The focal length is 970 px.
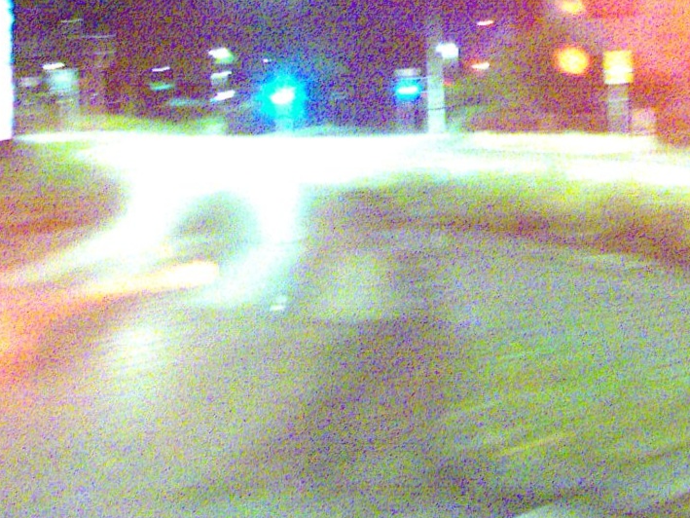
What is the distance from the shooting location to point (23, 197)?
43.9 feet

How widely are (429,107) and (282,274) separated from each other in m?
52.1

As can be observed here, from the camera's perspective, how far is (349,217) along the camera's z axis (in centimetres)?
1321

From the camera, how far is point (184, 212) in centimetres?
1371

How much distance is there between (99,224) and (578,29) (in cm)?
3269

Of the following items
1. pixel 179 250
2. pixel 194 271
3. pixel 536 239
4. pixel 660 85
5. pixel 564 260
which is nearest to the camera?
pixel 194 271

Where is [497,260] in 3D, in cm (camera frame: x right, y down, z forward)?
(148, 1, 943)

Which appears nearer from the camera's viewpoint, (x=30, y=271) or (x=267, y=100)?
(x=30, y=271)

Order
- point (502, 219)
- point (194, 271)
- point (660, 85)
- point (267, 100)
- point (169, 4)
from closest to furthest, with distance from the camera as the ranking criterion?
1. point (194, 271)
2. point (502, 219)
3. point (660, 85)
4. point (169, 4)
5. point (267, 100)

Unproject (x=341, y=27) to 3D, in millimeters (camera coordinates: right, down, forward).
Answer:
(-283, -15424, 65777)

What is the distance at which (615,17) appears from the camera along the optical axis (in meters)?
40.4

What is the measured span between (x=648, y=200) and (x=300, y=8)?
55.0 m

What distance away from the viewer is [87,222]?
12.5 meters

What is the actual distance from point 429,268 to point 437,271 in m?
0.20

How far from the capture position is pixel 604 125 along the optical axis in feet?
114

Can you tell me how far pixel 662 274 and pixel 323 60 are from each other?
55.6 meters

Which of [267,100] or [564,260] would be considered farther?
[267,100]

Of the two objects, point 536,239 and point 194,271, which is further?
point 536,239

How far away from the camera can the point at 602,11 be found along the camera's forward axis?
133 ft

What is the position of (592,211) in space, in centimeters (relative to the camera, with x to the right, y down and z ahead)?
(290, -54, 1133)

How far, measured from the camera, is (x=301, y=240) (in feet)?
35.9

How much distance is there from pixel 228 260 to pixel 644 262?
13.4 ft

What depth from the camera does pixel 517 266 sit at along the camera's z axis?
9135 millimetres
